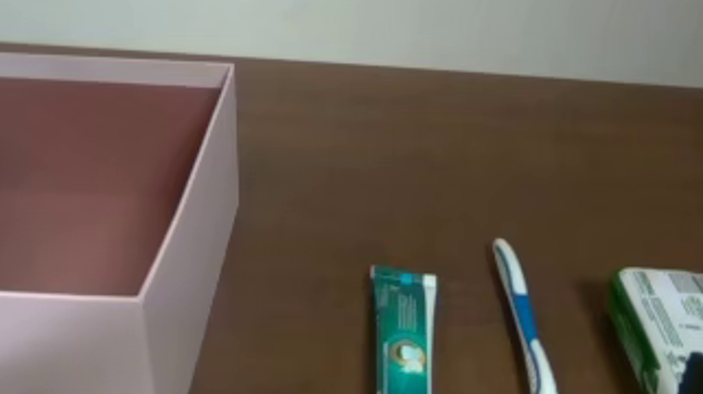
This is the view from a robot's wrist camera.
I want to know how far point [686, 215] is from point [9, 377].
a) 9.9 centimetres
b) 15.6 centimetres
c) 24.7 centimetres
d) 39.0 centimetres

d)

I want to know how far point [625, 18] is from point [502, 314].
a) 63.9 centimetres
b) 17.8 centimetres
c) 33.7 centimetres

c)

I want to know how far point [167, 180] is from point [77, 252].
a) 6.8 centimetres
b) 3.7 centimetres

a)

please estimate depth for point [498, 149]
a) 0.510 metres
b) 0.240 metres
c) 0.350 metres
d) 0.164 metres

a)

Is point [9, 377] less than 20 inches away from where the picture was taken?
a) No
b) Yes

b)

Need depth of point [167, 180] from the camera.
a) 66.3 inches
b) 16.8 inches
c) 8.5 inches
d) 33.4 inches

b)

